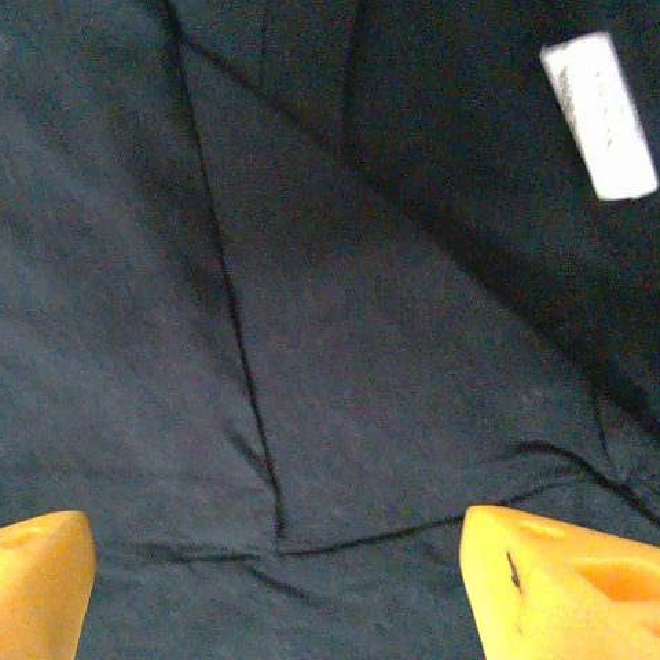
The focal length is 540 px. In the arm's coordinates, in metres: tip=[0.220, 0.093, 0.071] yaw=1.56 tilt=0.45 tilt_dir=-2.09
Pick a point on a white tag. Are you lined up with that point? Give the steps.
White tag: at (600, 117)
Going straight down, the gripper lands at: (358, 413)
Gap right in the image ≈ 0.050 m
Gap up in the image ≈ 0.074 m
Image right, in the arm's axes = (cos(yaw), sin(yaw)) = (cos(1.56), sin(1.56)) = (0.011, 1.000)
Image up, in the arm's axes = (-sin(yaw), cos(yaw)) = (-1.000, 0.011)
Move = gap right · image right + gap up · image up = 0.050 · (0.011, 1.000) + 0.074 · (-1.000, 0.011) = (-0.073, 0.051) m
Target = tip + move = (0.220, 0.093) + (-0.073, 0.051) = (0.147, 0.144) m
Distance to move = √((-0.073)² + 0.051²) = 0.089 m
Lined up (within 0.02 m)? 0.089 ≥ 0.02, so no
